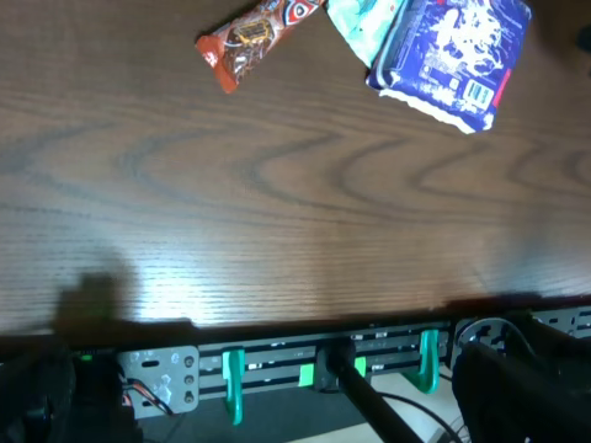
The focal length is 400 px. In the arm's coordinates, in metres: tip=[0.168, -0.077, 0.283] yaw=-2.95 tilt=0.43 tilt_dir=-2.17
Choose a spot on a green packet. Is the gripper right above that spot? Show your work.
Green packet: pixel (367, 22)
Spot straight below the gripper: (164, 208)
Error right in the image ~ 0.183 m
Error up in the image ~ 0.173 m
Image right, in the arm's axes = (cos(yaw), sin(yaw)) = (cos(-2.95), sin(-2.95)) = (-0.982, -0.190)
Image up, in the arm's axes = (-sin(yaw), cos(yaw)) = (0.190, -0.982)
Move = error right * image right + error up * image up = 0.183 * (-0.982, -0.190) + 0.173 * (0.190, -0.982) = (-0.147, -0.205) m
New position = tip + move = (0.168, -0.077) + (-0.147, -0.205) = (0.021, -0.282) m
Distance to move = sqrt((-0.147)**2 + (-0.205)**2) = 0.252 m
Lined up (within 0.02 m)? 0.252 >= 0.02, so no
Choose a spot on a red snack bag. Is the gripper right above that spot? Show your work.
Red snack bag: pixel (233, 48)
Spot straight below the gripper: (164, 208)
Error right in the image ~ 0.060 m
Error up in the image ~ 0.143 m
Image right, in the arm's axes = (cos(yaw), sin(yaw)) = (cos(-2.95), sin(-2.95)) = (-0.982, -0.190)
Image up, in the arm's axes = (-sin(yaw), cos(yaw)) = (0.190, -0.982)
Move = error right * image right + error up * image up = 0.060 * (-0.982, -0.190) + 0.143 * (0.190, -0.982) = (-0.032, -0.152) m
New position = tip + move = (0.168, -0.077) + (-0.032, -0.152) = (0.136, -0.229) m
Distance to move = sqrt((-0.032)**2 + (-0.152)**2) = 0.155 m
Lined up (within 0.02 m)? 0.155 >= 0.02, so no
